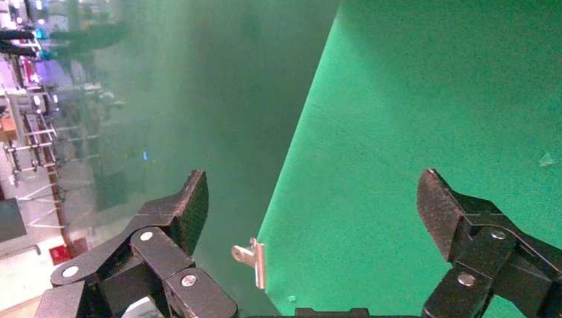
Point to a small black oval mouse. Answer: Small black oval mouse not found
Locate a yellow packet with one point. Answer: Not in this picture
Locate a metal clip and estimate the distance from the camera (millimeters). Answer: (254, 260), 486 millimeters
